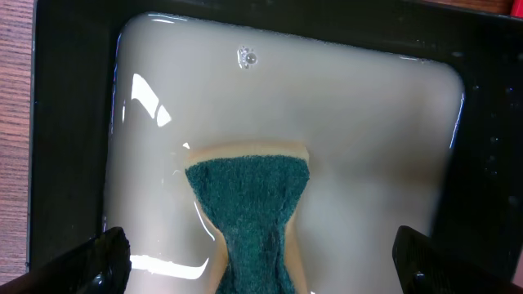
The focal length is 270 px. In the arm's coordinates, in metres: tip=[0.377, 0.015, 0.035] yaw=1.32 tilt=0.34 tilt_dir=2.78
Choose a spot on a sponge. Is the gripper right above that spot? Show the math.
Sponge: pixel (248, 176)
Where the gripper would land: (258, 224)
Error right in the image ≈ -0.004 m
Error up in the image ≈ 0.021 m
Image right, in the arm's axes = (cos(yaw), sin(yaw)) = (cos(1.32), sin(1.32)) = (0.248, 0.969)
Image up, in the arm's axes = (-sin(yaw), cos(yaw)) = (-0.969, 0.248)
Move = error right × image right + error up × image up = -0.004 × (0.248, 0.969) + 0.021 × (-0.969, 0.248) = (-0.021, 0.001) m
Goal = tip + move = (0.377, 0.015) + (-0.021, 0.001) = (0.356, 0.016) m
Length of the move = √((-0.021)² + 0.001²) = 0.021 m
Lined up (within 0.02 m)? 0.021 ≥ 0.02, so no
